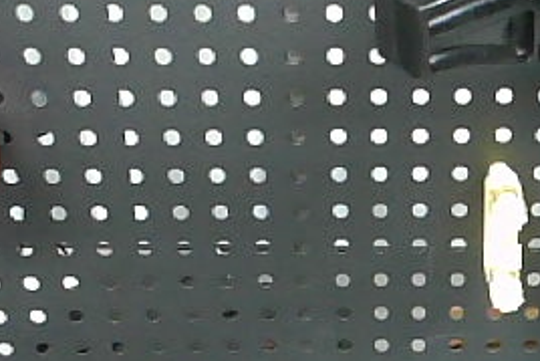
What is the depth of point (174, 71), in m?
0.367
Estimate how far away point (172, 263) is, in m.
0.402
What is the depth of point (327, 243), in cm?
40.1
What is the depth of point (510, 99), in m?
0.373
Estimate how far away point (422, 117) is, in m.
0.377
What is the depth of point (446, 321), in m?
0.417
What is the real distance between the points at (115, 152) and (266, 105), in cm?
6.1
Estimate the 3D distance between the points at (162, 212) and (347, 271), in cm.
7.7
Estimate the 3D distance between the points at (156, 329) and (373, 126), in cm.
12.8
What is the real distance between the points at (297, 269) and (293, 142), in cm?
5.5
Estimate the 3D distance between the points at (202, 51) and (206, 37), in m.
0.006
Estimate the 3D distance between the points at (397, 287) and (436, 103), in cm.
8.1
